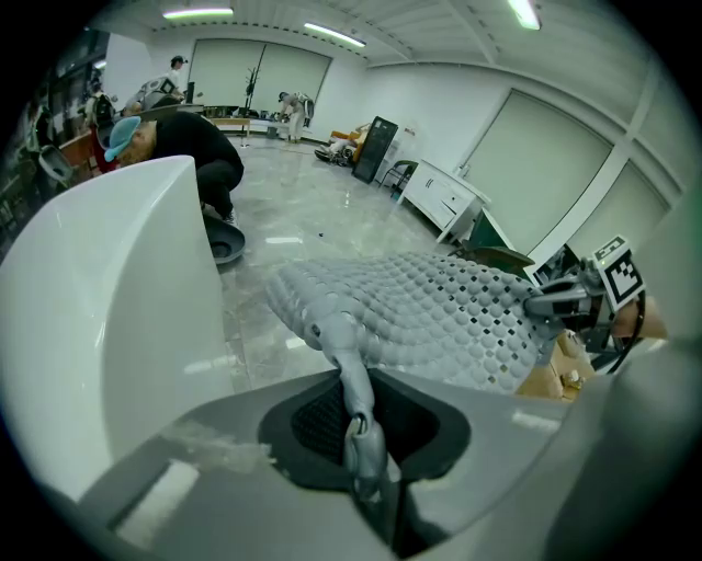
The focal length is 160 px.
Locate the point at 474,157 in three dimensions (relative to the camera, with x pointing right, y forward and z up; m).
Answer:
(1.671, 1.632, 1.753)

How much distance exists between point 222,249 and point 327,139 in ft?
15.74

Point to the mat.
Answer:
(439, 313)

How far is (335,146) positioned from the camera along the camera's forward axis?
2.79m

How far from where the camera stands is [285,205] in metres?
1.28

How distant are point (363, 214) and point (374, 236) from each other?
1.274ft

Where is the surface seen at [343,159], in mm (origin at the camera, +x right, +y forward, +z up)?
(-184, 2698, 2372)

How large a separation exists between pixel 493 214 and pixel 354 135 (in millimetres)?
3460

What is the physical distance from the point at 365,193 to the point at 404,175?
81.0 cm

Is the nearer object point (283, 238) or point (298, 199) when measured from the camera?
point (283, 238)

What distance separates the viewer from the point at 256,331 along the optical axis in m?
0.63

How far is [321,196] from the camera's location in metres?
1.60

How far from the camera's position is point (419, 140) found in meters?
2.12

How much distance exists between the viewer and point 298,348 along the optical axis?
0.65m

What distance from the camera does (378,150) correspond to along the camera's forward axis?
207.8 cm

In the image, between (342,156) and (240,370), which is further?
(342,156)

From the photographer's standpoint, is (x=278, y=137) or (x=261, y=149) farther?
(x=278, y=137)

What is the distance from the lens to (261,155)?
2.02 metres
